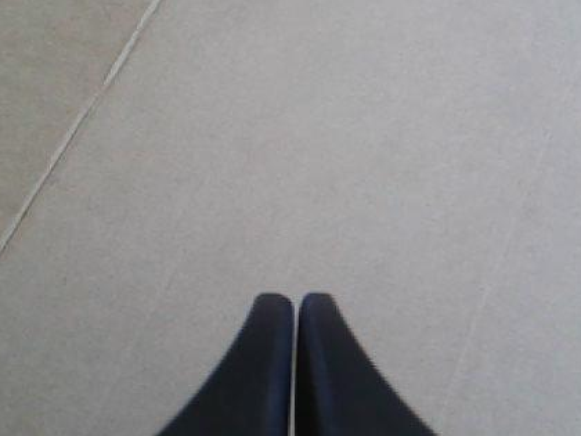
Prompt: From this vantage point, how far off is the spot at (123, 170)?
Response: 28.9 cm

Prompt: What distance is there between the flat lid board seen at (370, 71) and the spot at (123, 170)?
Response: 11.6 cm

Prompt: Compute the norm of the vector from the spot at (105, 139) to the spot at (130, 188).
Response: 2.5 cm

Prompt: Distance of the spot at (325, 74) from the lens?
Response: 29.9 cm

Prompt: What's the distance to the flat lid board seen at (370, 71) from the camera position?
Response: 29.9 cm

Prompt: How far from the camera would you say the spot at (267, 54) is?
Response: 30.1 cm

